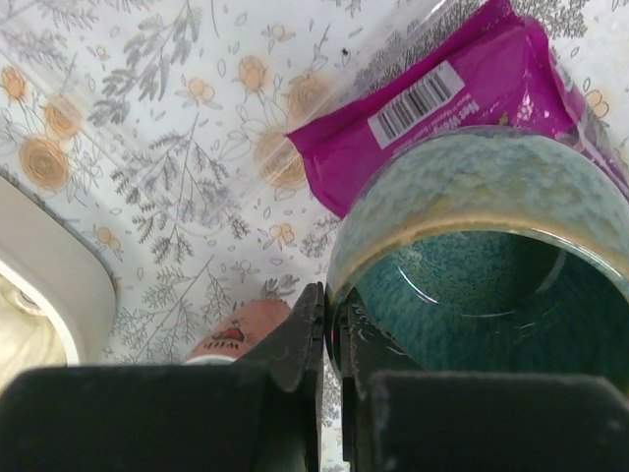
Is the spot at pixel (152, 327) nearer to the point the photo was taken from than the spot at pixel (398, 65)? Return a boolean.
false

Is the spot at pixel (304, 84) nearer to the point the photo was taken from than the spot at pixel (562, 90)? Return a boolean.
false

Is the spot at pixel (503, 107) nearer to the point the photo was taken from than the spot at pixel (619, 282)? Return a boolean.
false

